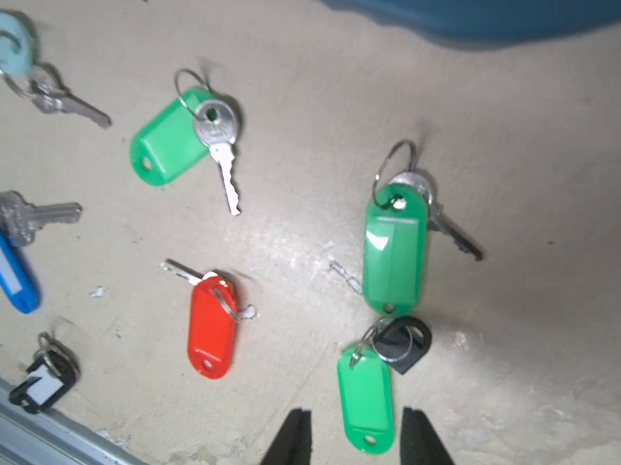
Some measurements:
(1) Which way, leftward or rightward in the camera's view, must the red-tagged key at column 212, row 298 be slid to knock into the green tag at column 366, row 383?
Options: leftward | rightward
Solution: rightward
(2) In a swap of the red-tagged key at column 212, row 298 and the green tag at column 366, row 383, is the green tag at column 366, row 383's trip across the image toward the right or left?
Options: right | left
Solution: left
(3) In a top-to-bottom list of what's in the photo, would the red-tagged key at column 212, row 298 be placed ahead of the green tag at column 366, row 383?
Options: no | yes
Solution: yes
